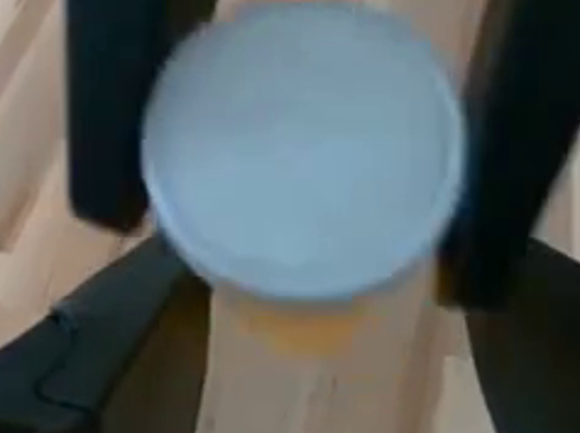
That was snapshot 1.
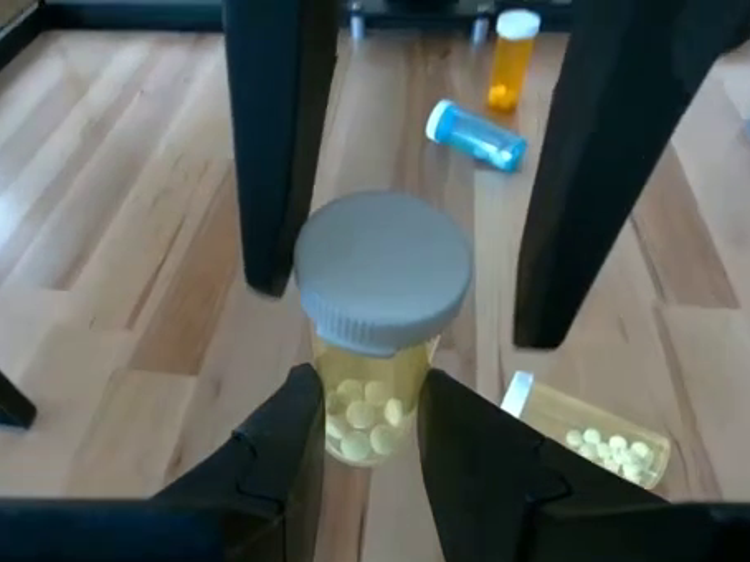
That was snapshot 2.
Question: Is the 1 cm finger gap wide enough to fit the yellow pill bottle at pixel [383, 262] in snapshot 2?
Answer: No.

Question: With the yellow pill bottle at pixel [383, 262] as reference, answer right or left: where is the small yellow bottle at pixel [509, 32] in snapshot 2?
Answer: Right.

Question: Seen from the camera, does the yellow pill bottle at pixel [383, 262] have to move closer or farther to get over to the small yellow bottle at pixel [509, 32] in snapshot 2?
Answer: Farther.

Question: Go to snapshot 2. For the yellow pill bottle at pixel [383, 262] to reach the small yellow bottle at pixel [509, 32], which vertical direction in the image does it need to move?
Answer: Up.

